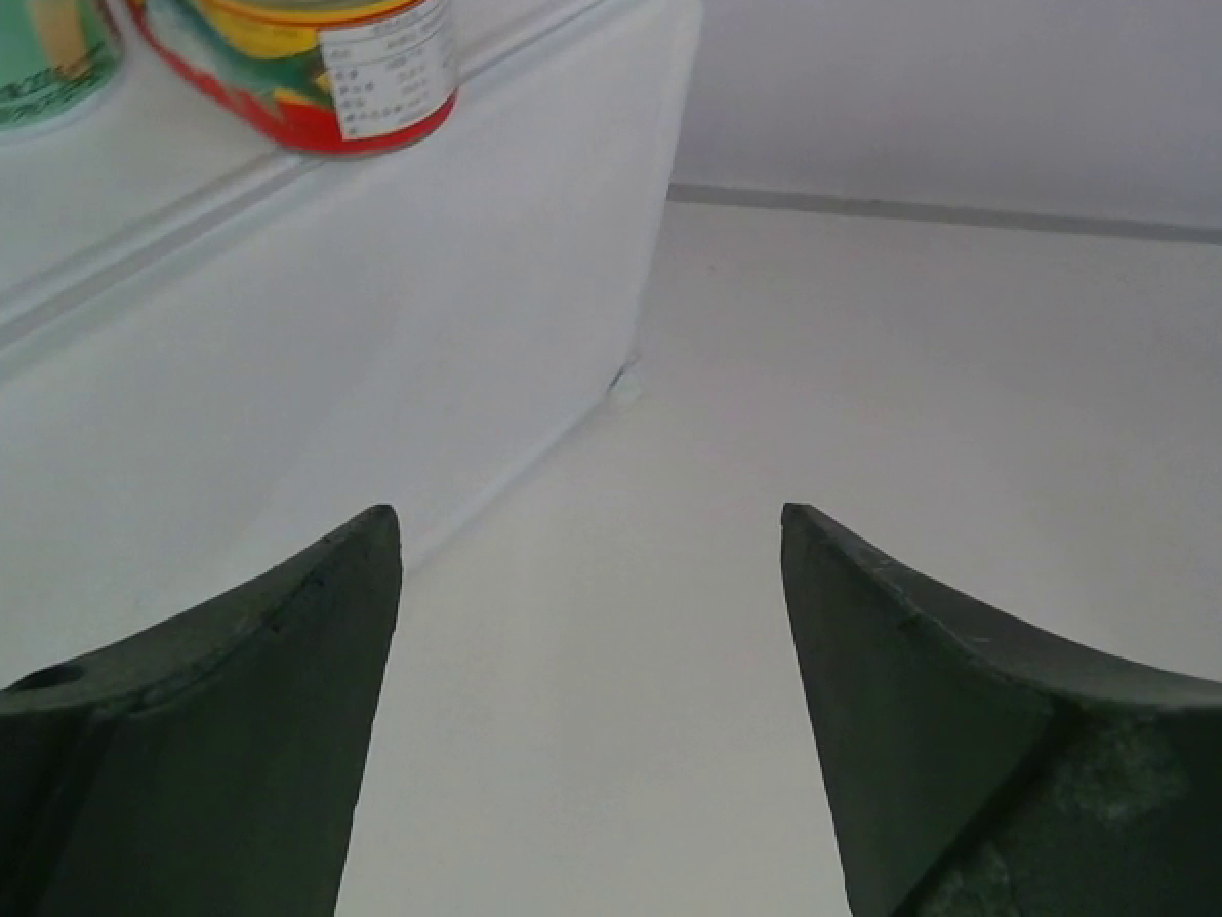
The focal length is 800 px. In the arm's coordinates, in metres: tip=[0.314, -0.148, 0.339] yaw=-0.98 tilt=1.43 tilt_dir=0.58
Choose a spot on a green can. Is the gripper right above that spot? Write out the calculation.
Green can: pixel (27, 29)
Spot straight below the gripper: (529, 779)
Offset right in the image ≈ -0.145 m
Offset up in the image ≈ 0.130 m
Image right, in the arm's axes = (cos(yaw), sin(yaw)) = (cos(-0.98), sin(-0.98)) = (0.557, -0.830)
Image up, in the arm's axes = (-sin(yaw), cos(yaw)) = (0.830, 0.557)
Move = offset right × image right + offset up × image up = -0.145 × (0.557, -0.830) + 0.130 × (0.830, 0.557) = (0.027, 0.193) m
Goal = tip + move = (0.314, -0.148) + (0.027, 0.193) = (0.341, 0.045) m
Distance to move = √(0.027² + 0.193²) = 0.195 m
Lined up (within 0.02 m)? 0.195 ≥ 0.02, so no
